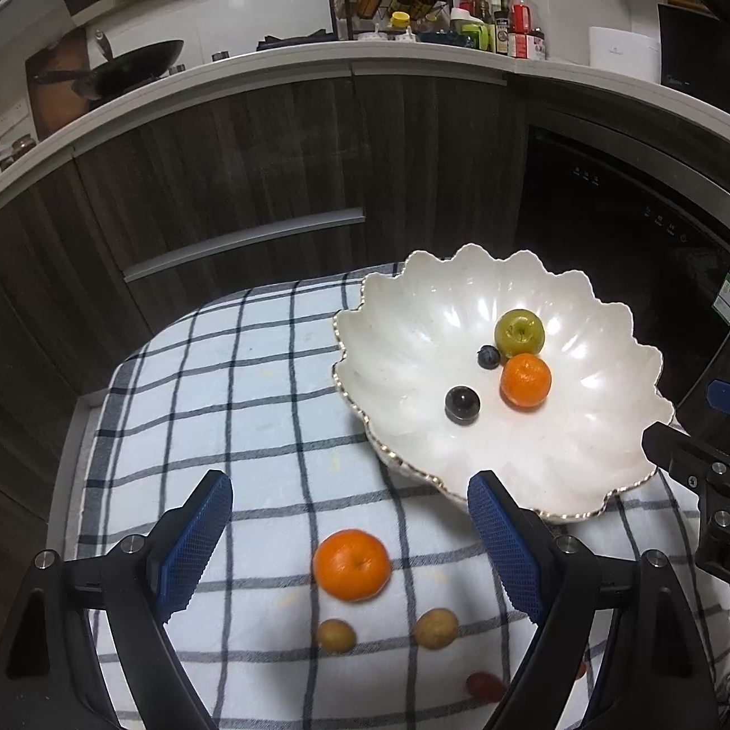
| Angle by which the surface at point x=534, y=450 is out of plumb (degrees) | 86 |
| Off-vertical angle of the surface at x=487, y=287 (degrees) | 44 |
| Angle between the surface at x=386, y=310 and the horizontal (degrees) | 50 |
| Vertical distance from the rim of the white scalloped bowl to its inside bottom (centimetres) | 6.0 |
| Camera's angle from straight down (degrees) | 43 |
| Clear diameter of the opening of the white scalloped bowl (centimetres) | 26.7 |
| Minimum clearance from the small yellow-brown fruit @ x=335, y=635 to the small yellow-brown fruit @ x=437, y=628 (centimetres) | 3.5 |
